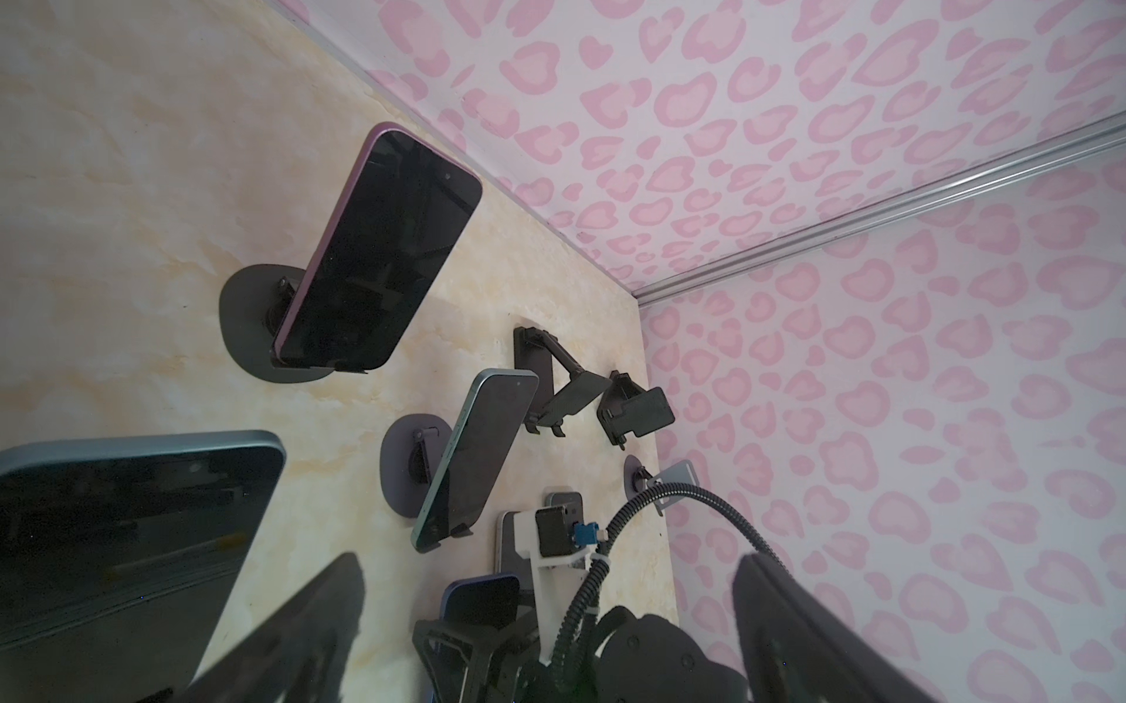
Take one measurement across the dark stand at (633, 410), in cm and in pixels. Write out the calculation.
Real span ≈ 12.3 cm
Edges: (611, 371), (646, 434)
Apparent span = sqrt((646 - 611)^2 + (434 - 371)^2) = 72 px
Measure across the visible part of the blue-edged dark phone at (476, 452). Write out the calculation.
Real span ≈ 15.3 cm
Edges: (435, 548), (512, 369)
Apparent span = sqrt((512 - 435)^2 + (548 - 369)^2) = 195 px
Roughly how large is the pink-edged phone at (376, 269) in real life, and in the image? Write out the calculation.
Real span ≈ 14.3 cm
Edges: (332, 368), (432, 149)
Apparent span = sqrt((432 - 332)^2 + (368 - 149)^2) = 241 px
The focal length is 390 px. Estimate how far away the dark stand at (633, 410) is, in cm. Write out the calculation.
Distance from the camera = focal length * real span / apparent span = 390 * 12.3 / 72 = 66.6 cm
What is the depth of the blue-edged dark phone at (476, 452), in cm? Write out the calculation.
Distance from the camera = focal length * real span / apparent span = 390 * 15.3 / 195 = 30.6 cm
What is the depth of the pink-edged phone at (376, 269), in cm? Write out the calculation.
Distance from the camera = focal length * real span / apparent span = 390 * 14.3 / 241 = 23.1 cm
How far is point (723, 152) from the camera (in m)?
0.560
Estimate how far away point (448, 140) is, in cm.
49.2
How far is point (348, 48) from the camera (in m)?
0.396
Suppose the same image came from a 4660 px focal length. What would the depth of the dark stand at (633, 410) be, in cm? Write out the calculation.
Distance from the camera = focal length * real span / apparent span = 4660 * 12.3 / 72 = 796.1 cm
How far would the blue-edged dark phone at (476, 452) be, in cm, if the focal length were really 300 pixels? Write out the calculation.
Distance from the camera = focal length * real span / apparent span = 300 * 15.3 / 195 = 23.5 cm
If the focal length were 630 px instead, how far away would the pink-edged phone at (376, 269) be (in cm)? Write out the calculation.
Distance from the camera = focal length * real span / apparent span = 630 * 14.3 / 241 = 37.4 cm
